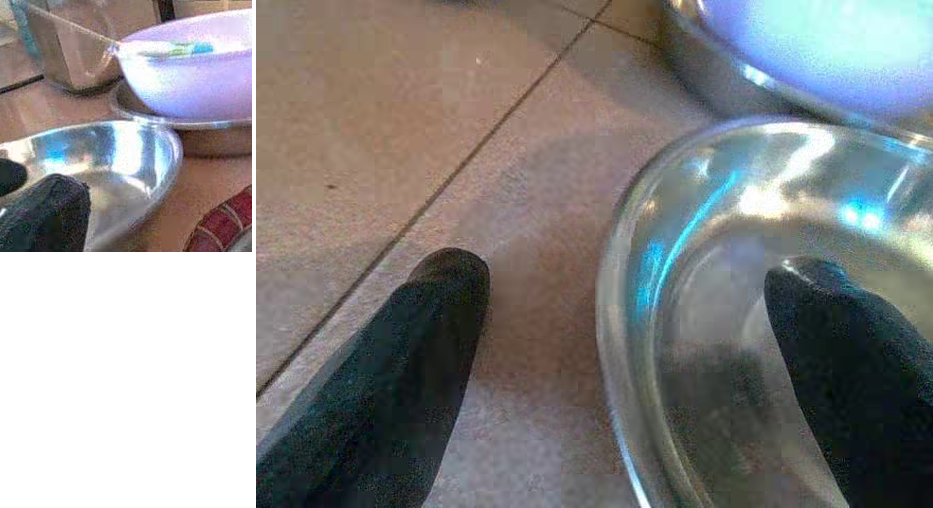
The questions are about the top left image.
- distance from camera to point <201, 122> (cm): 22.8
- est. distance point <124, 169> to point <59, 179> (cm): 15.3
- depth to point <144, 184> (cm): 23.1
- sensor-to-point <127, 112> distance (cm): 26.2
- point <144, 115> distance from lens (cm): 25.1
